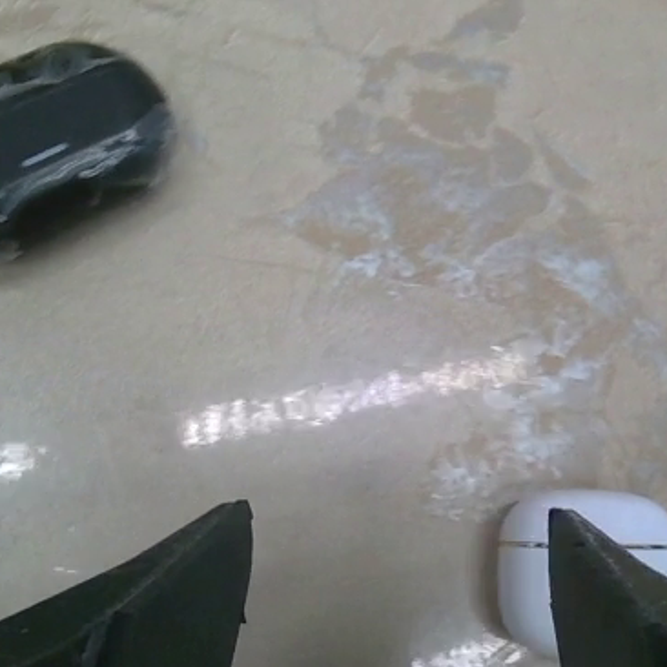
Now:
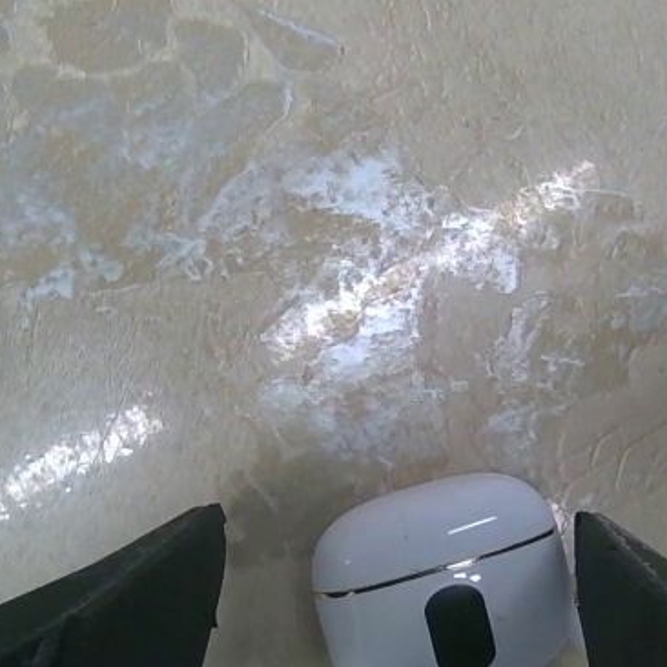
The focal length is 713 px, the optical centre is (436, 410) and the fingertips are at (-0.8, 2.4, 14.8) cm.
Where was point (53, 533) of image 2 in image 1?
[307, 443]
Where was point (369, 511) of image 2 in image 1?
[553, 497]
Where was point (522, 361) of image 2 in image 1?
[659, 431]
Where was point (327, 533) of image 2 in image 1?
[516, 502]
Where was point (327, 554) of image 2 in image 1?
[517, 515]
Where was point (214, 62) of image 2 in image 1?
[511, 161]
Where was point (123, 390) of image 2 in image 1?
[389, 356]
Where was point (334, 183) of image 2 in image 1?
[567, 266]
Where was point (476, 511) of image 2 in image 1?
[630, 515]
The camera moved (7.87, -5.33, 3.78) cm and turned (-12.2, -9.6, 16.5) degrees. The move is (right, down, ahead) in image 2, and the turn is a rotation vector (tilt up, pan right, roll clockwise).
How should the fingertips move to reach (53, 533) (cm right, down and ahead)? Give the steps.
Match in image 1: (307, 443)
Lens distortion: small
Without the rotation = (307, 443) rotated by (12.2, 9.6, -16.5) degrees = (419, 311)
Parallax in x = 419 - 53 = 366 px
Pixels from centre = 419 - 436 = -17 px
Depth = (focal length · move right - pixels from centre · move ahead) / parallax = (713 · 7.87 - (-17) · 3.78) / 366 = (5611.31 - (-64.26)) / 366 = 5675.57 / 366 = 15.5 cm
Right of the camera = (x - centre x) · depth / focal length = (53 - 436) · 15.5 / 713 = -8.3 cm
Down from the camera = (y - centre y) · depth / focal length = (533 - 410) · 15.5 / 713 = 2.7 cm
From the fingertips = (right, down, depth) - fingertips = (-8.3, 2.7, 15.5) - (-0.8, 2.4, 14.8) = (-7.5, 0.3, 0.7) cm
If I closed now, would that point be between the fingertips? no
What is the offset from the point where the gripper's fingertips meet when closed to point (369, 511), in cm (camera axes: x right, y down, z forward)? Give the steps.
Match in image 1: (553, 497)
Lens distortion: small
Without the rotation = (553, 497) rotated by (12.2, 9.6, -16.5) degrees = (678, 290)
Parallax in x = 678 - 369 = 309 px
Pixels from centre = 678 - 436 = 242 px
Depth = (focal length · move right - pixels from centre · move ahead) / parallax = (713 · 7.87 - 242 · 3.78) / 309 = (5611.31 - 914.76) / 309 = 4696.55 / 309 = 15.2 cm
Right of the camera = (x - centre x) · depth / focal length = (369 - 436) · 15.2 / 713 = -1.4 cm
Down from the camera = (y - centre y) · depth / focal length = (511 - 410) · 15.2 / 713 = 2.2 cm
From the fingertips = (right, down, depth) - fingertips = (-1.4, 2.2, 15.2) - (-0.8, 2.4, 14.8) = (-0.6, -0.2, 0.4) cm
If I closed now, would that point be between the fingertips? yes
